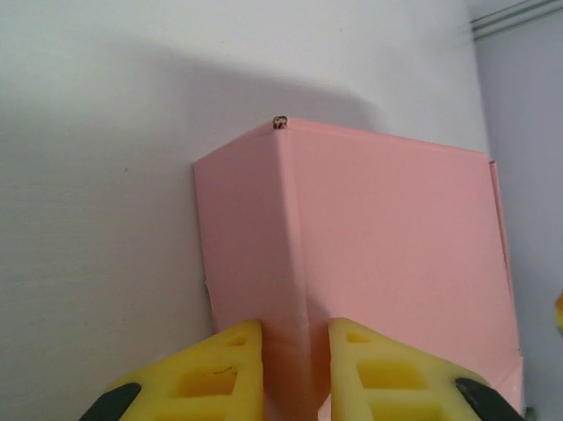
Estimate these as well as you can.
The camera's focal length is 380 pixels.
> Give me the depth of point (440, 172). I need it in inches. Reply in plain English.
The depth at point (440, 172) is 5.7 inches.
> Give me the depth of point (440, 33). I need it in inches. Reply in plain English.
The depth at point (440, 33) is 17.3 inches.
> Give me the depth of point (216, 346). I need it in inches. Reply in plain English.
The depth at point (216, 346) is 3.1 inches.
> Give me the depth of point (363, 170). I need it in inches. Reply in plain English.
The depth at point (363, 170) is 4.2 inches.
